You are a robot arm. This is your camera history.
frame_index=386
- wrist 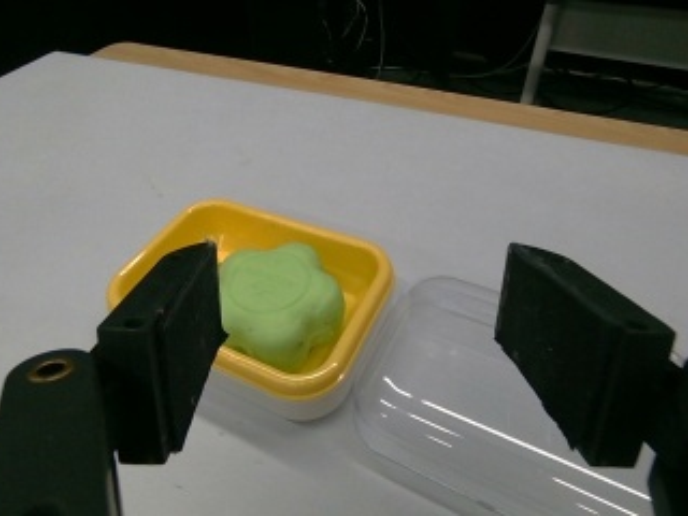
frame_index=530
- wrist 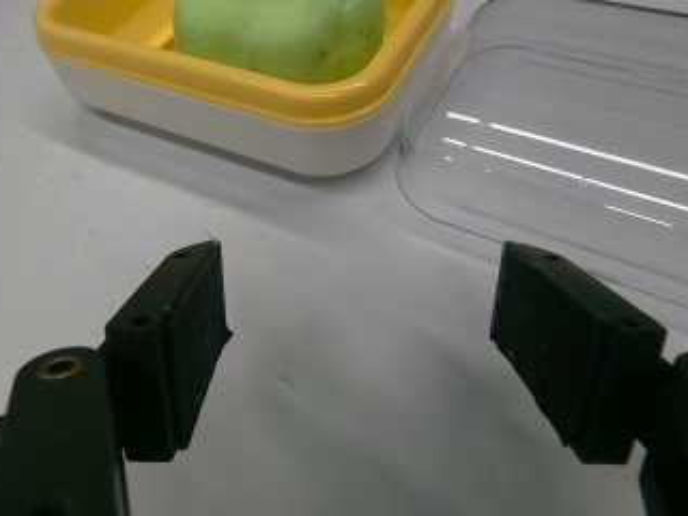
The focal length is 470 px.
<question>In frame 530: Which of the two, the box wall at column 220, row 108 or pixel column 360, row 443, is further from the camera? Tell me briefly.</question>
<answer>The farther one is the box wall at column 220, row 108.</answer>
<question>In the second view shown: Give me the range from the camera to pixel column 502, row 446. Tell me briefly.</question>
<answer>Approximately 11cm.</answer>
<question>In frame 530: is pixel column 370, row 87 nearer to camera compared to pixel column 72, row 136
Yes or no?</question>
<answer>Yes.</answer>
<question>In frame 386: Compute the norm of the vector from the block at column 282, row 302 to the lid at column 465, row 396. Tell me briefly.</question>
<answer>Approximately 10cm.</answer>
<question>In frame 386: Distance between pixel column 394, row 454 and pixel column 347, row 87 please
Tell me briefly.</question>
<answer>Approximately 38cm.</answer>
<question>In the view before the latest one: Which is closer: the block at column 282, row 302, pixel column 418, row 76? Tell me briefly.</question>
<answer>Going with the block at column 282, row 302.</answer>
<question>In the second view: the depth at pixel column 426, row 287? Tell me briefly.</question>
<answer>Roughly 13cm from the viewpoint.</answer>
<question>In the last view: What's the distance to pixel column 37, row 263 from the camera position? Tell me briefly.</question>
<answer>It's roughly 14cm from the lens.</answer>
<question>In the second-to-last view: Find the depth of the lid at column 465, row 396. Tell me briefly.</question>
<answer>I'd say 22cm.</answer>
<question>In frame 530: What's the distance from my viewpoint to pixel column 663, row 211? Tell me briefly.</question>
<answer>Close to 14cm.</answer>
